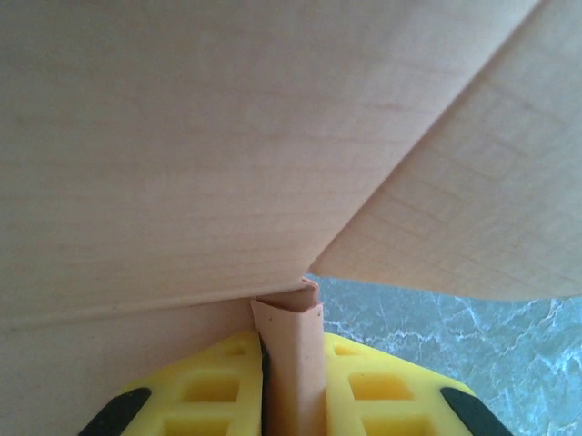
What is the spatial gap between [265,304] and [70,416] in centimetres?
4.9

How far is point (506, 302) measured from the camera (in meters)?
0.147

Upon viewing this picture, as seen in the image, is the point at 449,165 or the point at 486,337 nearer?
the point at 449,165

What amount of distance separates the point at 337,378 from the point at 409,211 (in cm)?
3.4

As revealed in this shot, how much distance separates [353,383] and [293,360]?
1.2cm

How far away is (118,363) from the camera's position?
0.259 feet

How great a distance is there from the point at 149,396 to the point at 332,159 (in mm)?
50

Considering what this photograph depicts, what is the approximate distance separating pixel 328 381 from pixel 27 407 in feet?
0.209

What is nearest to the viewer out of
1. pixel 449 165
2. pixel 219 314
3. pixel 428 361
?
pixel 449 165

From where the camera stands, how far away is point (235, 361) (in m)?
0.073

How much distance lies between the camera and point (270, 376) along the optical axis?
0.075 metres

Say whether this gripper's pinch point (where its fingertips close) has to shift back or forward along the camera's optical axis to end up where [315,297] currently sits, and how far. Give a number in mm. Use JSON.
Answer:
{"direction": "back", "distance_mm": 22}

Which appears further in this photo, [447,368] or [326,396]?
[447,368]

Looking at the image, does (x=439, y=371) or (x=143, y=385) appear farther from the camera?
(x=439, y=371)

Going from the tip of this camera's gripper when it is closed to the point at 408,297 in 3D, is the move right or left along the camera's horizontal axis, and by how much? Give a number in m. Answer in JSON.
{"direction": "right", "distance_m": 0.040}

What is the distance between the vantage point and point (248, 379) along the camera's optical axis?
0.066 m

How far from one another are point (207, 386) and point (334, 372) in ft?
0.082

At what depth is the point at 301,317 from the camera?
0.066 m

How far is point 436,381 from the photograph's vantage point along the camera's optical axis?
6.5 centimetres

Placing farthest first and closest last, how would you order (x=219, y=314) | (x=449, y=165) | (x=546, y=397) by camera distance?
(x=546, y=397) > (x=219, y=314) > (x=449, y=165)

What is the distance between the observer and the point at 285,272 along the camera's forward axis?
0.232 ft

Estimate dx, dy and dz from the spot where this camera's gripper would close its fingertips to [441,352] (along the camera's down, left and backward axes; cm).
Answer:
(1.5, -5.3, -3.5)

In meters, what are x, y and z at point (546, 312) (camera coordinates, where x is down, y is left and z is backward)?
(0.043, -0.113, -0.158)

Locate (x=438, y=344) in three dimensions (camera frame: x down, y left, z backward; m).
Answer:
(0.047, -0.052, -0.128)

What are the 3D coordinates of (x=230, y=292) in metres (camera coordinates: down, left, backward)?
(0.016, 0.013, -0.073)

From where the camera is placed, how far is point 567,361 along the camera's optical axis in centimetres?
15.9

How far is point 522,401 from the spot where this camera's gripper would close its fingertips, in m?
0.111
